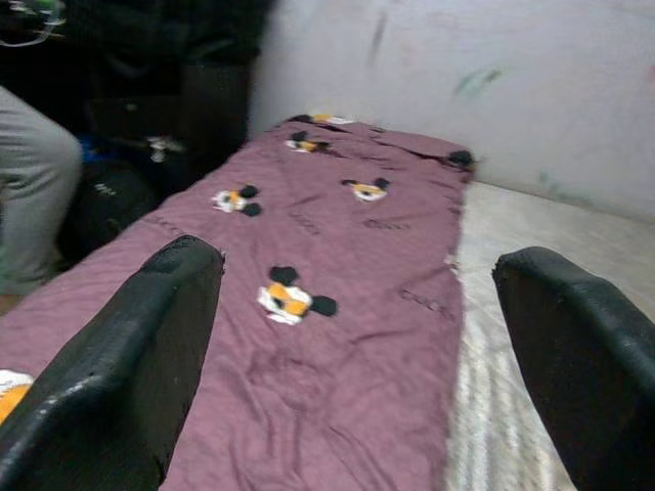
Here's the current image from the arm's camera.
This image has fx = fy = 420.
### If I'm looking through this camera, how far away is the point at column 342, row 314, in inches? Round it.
26 inches

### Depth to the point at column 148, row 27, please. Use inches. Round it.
39 inches

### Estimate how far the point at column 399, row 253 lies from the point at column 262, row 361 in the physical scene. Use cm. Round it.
38 centimeters

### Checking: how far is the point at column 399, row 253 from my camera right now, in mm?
832 millimeters

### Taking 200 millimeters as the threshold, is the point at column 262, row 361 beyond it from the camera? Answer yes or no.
yes

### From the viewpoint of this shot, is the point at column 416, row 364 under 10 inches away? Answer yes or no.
no

